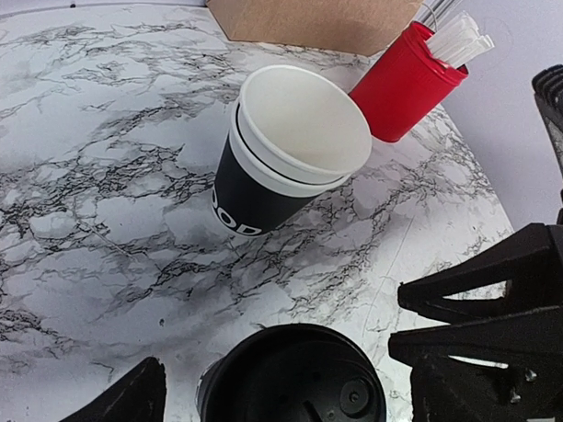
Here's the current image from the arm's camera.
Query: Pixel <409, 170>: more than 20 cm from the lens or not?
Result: yes
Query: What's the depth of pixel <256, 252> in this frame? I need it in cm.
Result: approx. 26.4 cm
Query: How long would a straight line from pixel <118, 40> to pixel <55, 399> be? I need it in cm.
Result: approx. 37.6 cm
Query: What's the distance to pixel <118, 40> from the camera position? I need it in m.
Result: approx. 0.306 m
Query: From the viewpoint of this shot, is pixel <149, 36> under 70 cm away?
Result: yes
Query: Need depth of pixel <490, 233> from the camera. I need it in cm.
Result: approx. 46.5 cm
